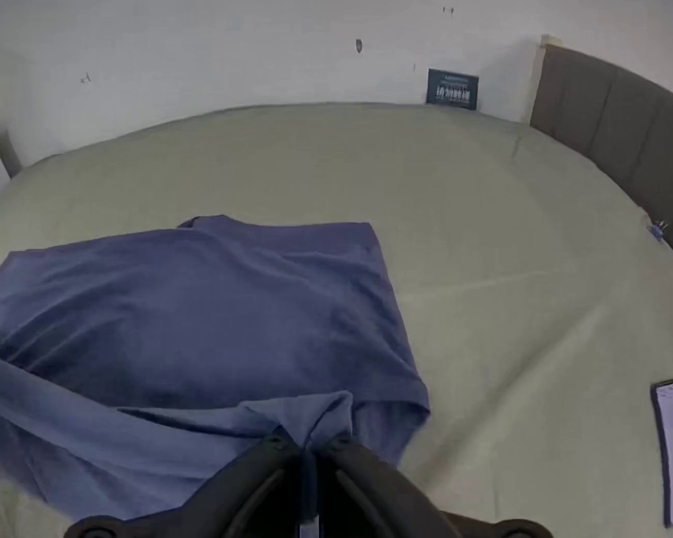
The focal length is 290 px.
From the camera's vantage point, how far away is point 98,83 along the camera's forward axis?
68.9 centimetres

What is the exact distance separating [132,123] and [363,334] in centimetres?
115.0

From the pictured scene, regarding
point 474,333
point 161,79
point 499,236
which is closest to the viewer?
point 474,333

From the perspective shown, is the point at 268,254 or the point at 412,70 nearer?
the point at 268,254

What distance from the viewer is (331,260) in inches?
9.44

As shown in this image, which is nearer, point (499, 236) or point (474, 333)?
point (474, 333)

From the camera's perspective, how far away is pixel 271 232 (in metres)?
0.273

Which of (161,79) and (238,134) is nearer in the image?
(238,134)

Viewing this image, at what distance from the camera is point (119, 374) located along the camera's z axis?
16.7cm

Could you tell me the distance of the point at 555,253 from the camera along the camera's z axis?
30.1cm

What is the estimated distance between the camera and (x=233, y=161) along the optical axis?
477mm

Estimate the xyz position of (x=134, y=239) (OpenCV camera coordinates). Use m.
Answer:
(-0.212, -0.036, 0.261)

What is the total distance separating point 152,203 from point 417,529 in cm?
48.3

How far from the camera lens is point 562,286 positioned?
0.865ft

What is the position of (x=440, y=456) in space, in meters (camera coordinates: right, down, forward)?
(0.073, 0.124, 0.162)

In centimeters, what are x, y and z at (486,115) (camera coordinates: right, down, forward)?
(48.9, -50.4, 79.6)

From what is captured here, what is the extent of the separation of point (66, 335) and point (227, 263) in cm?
16.7

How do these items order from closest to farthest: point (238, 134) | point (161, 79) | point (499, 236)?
point (499, 236) → point (238, 134) → point (161, 79)

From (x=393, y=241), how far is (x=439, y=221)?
76 millimetres

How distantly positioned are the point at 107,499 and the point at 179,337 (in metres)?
0.131

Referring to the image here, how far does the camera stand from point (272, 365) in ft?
0.600

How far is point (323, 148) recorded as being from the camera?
504 millimetres

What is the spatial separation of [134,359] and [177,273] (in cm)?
8.4
